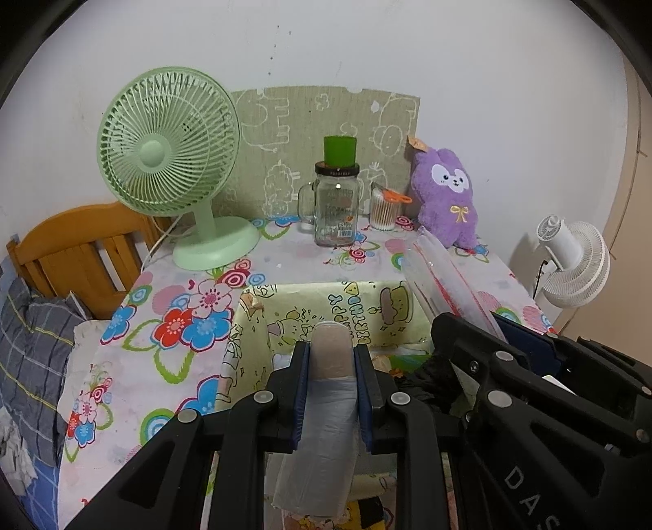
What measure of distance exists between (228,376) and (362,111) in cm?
49.8

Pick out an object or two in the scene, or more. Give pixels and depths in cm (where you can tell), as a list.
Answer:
- clear bag (444, 281)
- counter (171, 326): 28.5 cm
- green fan (171, 163): 23.3 cm
- yellow fabric bin (326, 310): 21.1 cm
- sock (326, 412): 9.2 cm

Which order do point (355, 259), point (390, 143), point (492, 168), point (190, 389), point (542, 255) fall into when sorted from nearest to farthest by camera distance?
point (190, 389) < point (355, 259) < point (390, 143) < point (492, 168) < point (542, 255)

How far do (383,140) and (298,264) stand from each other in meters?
0.316

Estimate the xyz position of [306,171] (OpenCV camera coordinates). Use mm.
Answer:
(-46, -235, 480)

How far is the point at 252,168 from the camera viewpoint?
0.462 meters

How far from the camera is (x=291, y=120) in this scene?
1.337ft

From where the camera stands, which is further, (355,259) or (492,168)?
(492,168)

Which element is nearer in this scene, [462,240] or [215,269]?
[215,269]

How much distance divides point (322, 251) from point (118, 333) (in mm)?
358

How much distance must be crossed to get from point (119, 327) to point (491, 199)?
0.853m

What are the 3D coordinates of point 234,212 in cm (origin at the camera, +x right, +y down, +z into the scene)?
(-21.1, -16.2, 51.6)

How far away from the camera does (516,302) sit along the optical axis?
1.087 feet

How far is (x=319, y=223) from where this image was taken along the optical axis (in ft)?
1.342

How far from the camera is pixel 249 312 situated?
18.9 centimetres

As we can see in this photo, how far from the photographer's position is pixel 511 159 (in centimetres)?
47.2

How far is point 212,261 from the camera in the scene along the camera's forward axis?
38.4 cm

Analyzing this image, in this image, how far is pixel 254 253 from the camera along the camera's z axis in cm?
41.9
